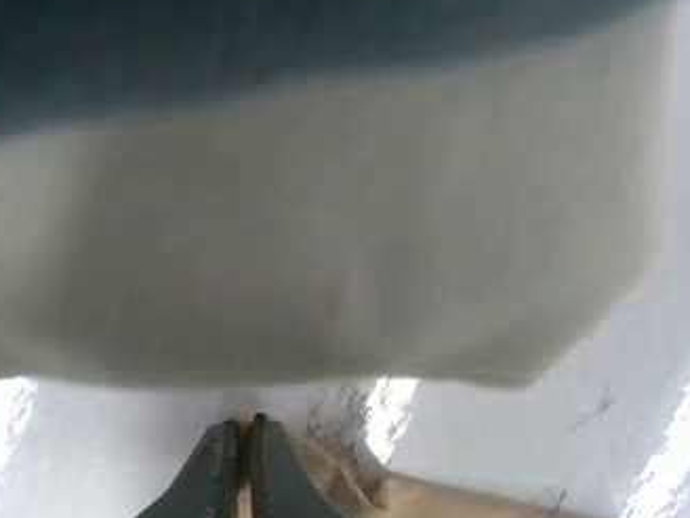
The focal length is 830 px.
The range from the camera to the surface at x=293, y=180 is 5.6 inches.
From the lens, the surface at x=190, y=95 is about 5.4 inches away.
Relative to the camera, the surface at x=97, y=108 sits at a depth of 5.3 inches.
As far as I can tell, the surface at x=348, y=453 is 6.0 inches from the camera.
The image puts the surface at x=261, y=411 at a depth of 5.8 inches.
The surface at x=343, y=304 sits 5.7 inches from the camera.
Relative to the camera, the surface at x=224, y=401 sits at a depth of 5.8 inches.
